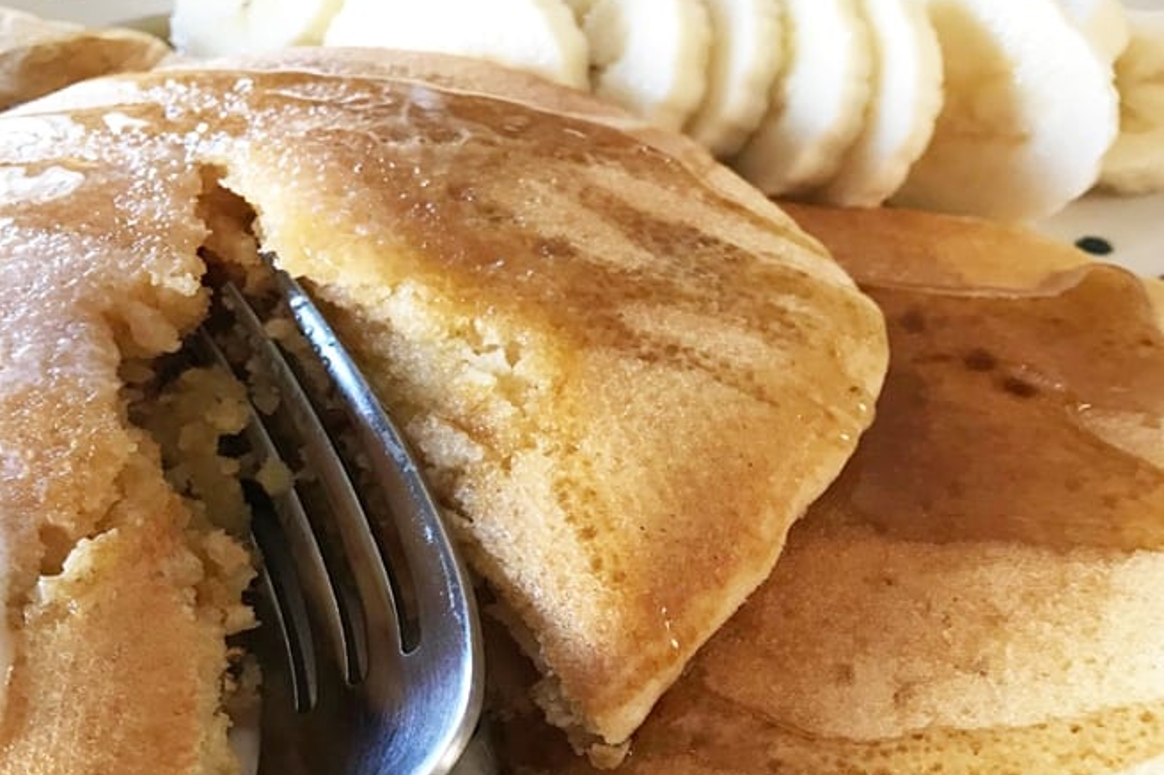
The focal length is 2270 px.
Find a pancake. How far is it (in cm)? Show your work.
Position in the image: (558, 341)
Edges: (309, 57), (763, 575)
Size in pixels = √((763 − 309)² + (575 − 57)²) = 689 px
Physical size ≈ 7.2 cm
Depth = focal length × physical size / size in pixels = 2270 × 7.2 / 689 = 23.7 cm
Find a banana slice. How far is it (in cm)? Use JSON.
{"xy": [464, 11], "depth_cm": 27.8}
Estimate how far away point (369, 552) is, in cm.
22.8
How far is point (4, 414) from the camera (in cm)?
22.1
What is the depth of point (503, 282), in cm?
23.6
